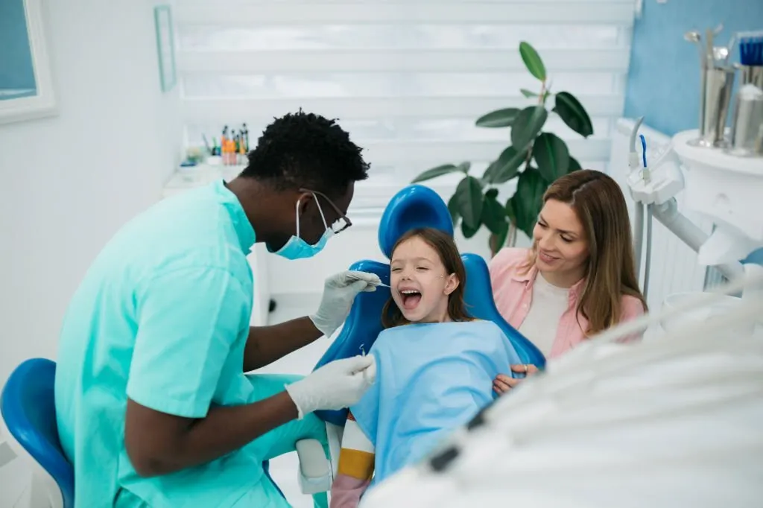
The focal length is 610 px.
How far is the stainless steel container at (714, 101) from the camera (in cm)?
123.4
